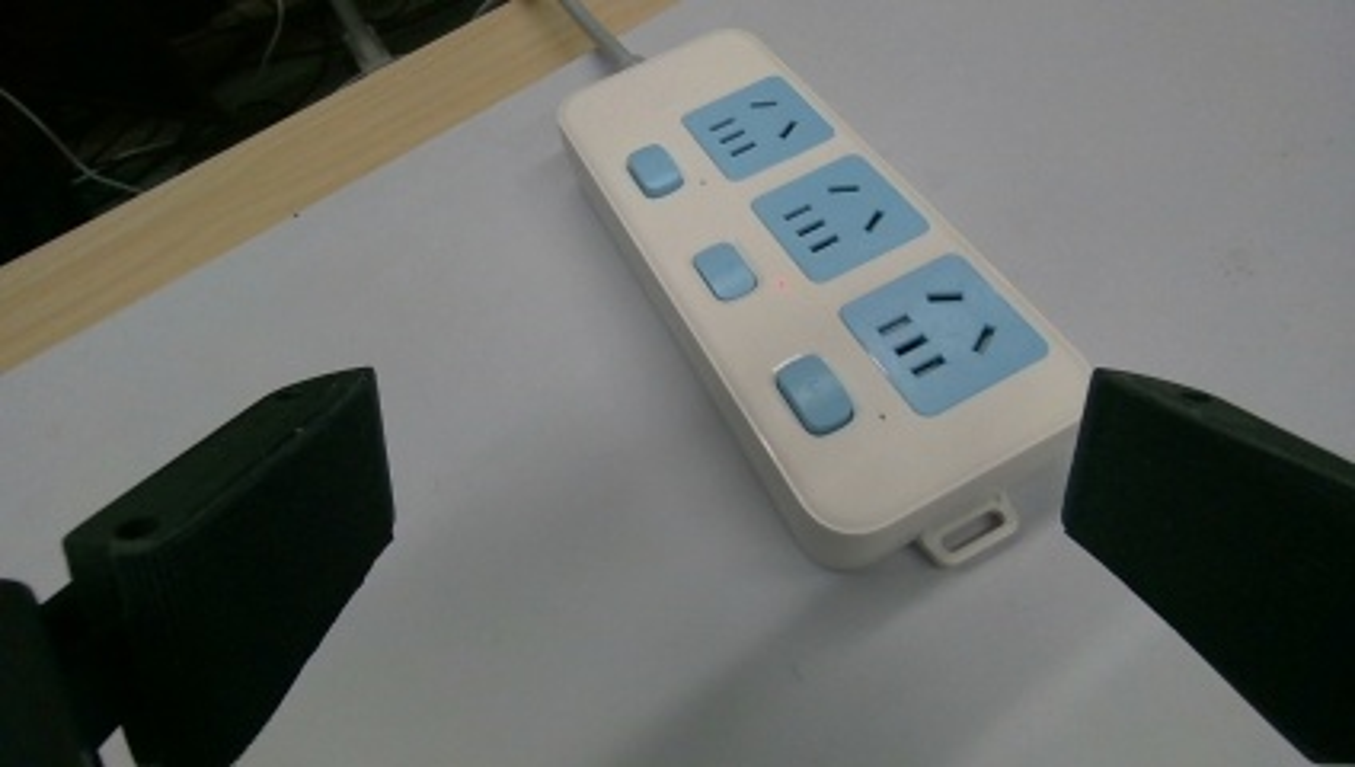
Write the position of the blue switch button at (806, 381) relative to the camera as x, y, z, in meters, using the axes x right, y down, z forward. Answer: (0.029, -0.001, 0.155)
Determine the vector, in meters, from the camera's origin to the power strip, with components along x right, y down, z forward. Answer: (0.048, -0.001, 0.154)
